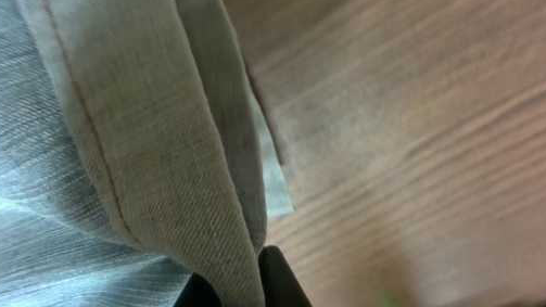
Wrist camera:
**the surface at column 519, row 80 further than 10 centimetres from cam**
Yes

